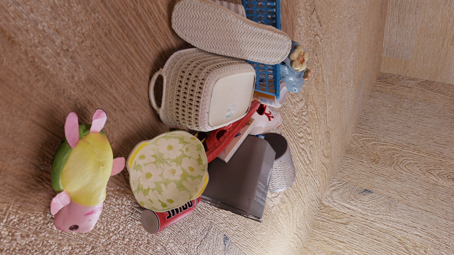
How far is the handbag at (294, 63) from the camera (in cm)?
120.6
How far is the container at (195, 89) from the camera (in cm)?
76.5
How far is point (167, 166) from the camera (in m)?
0.709
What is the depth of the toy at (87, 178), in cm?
56.9
